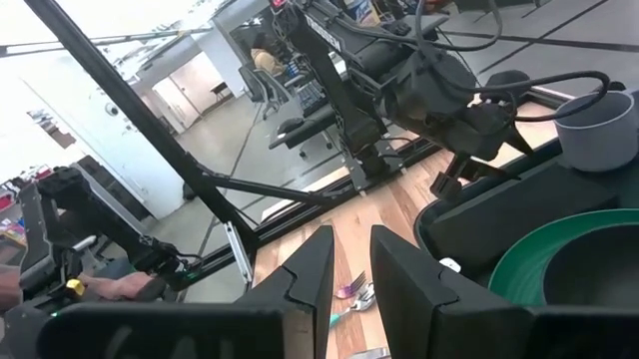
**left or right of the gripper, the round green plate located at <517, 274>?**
right

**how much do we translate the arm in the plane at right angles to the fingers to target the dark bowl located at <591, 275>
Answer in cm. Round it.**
26 to the right / 14 down

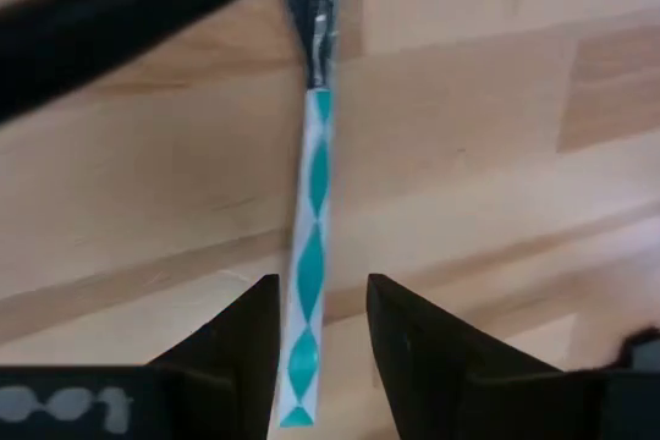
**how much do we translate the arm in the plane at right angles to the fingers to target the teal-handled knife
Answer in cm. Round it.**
1 to the left / 6 down

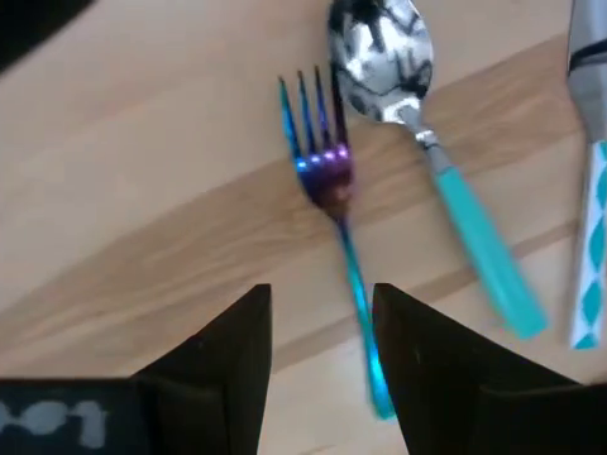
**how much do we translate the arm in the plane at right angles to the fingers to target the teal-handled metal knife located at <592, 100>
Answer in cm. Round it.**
13 to the right / 5 up

